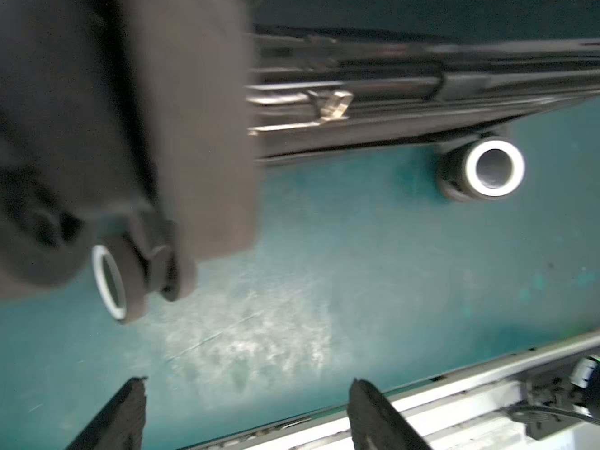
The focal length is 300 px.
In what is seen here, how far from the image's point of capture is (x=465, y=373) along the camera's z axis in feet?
1.137

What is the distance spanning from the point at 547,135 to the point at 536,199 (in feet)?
0.242

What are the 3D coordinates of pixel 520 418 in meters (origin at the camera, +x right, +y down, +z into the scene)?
(0.230, 0.194, 0.363)

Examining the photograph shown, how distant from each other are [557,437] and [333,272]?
0.331m

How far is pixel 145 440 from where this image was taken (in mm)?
210

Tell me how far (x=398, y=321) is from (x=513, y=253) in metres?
0.169

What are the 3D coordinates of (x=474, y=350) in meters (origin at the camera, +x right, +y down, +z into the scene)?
(0.181, 0.125, 0.354)

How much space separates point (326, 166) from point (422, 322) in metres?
0.176

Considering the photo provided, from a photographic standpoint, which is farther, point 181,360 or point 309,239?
point 309,239

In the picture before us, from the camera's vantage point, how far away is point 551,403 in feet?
1.245

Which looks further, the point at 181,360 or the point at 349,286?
the point at 349,286

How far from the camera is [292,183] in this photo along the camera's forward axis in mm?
272

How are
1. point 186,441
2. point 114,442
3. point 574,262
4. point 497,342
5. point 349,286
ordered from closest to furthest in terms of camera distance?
point 114,442
point 186,441
point 349,286
point 497,342
point 574,262

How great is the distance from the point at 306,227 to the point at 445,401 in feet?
0.734

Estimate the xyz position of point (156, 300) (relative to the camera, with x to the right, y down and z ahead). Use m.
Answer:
(-0.110, 0.054, 0.218)

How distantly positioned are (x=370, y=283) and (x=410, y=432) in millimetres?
229

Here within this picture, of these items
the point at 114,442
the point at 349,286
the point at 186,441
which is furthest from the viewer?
the point at 349,286

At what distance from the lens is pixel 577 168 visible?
435 mm

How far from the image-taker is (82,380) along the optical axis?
0.193 m

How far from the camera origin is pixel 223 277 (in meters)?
0.241

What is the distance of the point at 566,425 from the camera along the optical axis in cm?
38.3

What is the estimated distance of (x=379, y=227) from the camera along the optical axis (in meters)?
0.309

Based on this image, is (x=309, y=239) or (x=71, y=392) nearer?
(x=71, y=392)
